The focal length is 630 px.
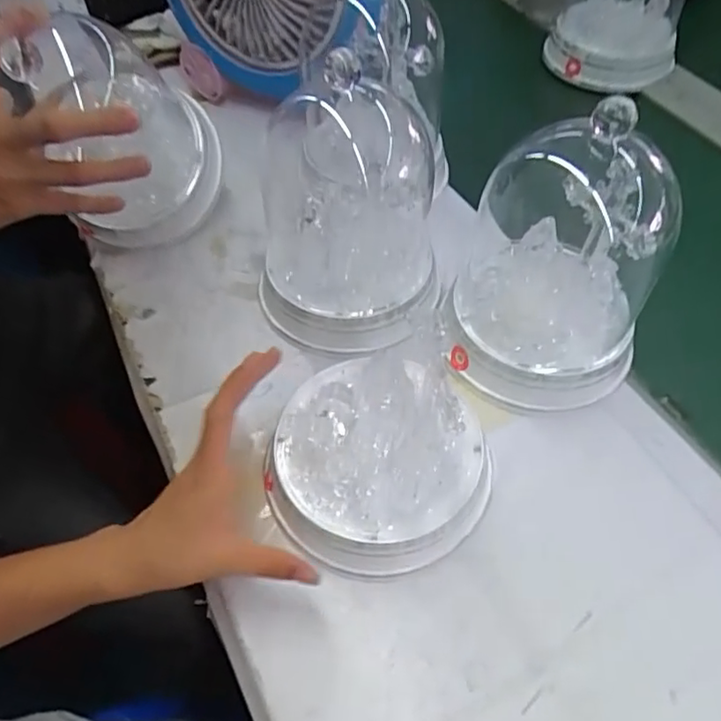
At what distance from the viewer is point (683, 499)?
1.391ft

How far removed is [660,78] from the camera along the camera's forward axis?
0.746 m

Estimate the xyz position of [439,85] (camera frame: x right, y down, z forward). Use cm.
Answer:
(10.5, -36.7, 83.7)

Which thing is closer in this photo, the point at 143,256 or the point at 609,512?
the point at 609,512

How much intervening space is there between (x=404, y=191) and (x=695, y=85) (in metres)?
0.479

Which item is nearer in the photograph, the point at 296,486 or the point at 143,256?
the point at 296,486

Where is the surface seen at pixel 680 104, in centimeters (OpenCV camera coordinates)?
(37.5, -30.0, 73.4)

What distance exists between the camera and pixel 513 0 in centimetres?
87.4

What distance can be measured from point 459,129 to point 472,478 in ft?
2.232

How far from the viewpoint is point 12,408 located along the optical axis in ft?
2.503

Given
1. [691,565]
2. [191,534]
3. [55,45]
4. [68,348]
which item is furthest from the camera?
[68,348]

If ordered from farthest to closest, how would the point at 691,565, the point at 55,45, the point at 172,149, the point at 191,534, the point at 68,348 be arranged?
the point at 68,348 > the point at 172,149 > the point at 55,45 > the point at 691,565 > the point at 191,534

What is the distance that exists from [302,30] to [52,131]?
0.339 m

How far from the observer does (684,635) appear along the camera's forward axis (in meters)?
0.374

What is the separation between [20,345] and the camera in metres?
0.801

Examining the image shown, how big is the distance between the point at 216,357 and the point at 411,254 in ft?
0.659

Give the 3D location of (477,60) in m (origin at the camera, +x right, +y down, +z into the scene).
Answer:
(0.147, -0.377, 0.789)

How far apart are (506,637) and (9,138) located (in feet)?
1.449

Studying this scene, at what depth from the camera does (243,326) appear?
542mm

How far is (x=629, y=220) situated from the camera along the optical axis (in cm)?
42.0

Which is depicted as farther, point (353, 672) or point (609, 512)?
point (609, 512)

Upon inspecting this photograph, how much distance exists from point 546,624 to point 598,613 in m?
0.034

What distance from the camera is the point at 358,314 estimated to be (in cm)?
48.8
